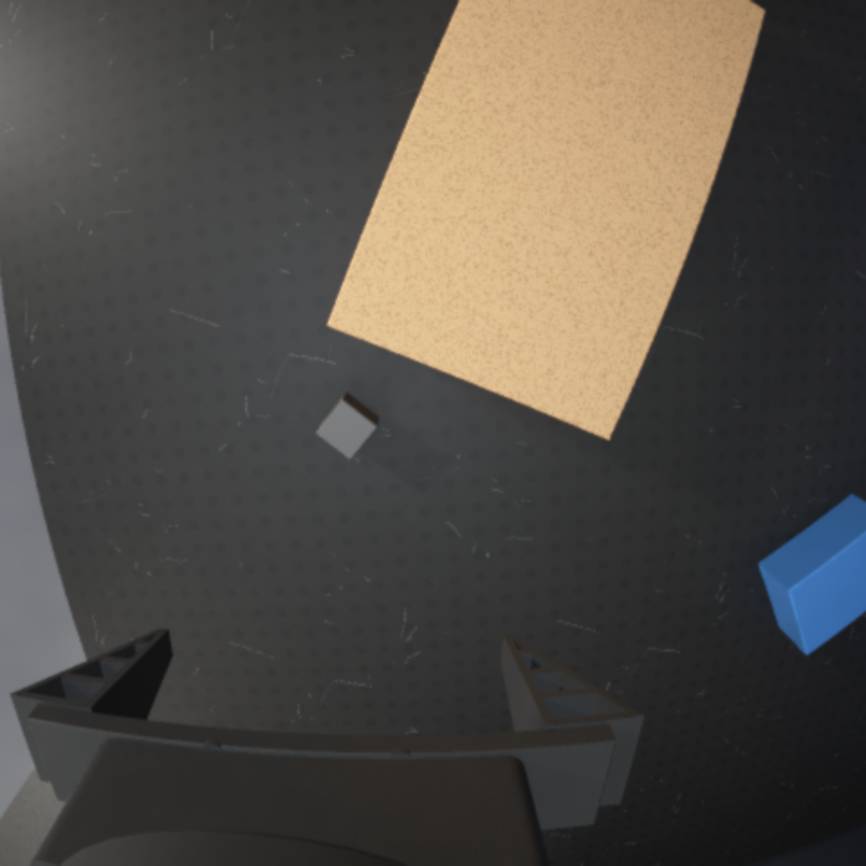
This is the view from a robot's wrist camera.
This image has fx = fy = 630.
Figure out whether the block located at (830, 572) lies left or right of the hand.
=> right
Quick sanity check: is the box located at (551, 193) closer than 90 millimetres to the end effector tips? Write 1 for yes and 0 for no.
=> 0
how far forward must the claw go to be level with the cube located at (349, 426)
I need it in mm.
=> 175 millimetres
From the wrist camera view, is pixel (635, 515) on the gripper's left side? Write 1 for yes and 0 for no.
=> 0
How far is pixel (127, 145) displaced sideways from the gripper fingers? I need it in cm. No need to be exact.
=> 13 centimetres to the left
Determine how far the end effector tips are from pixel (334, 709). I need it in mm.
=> 272 millimetres
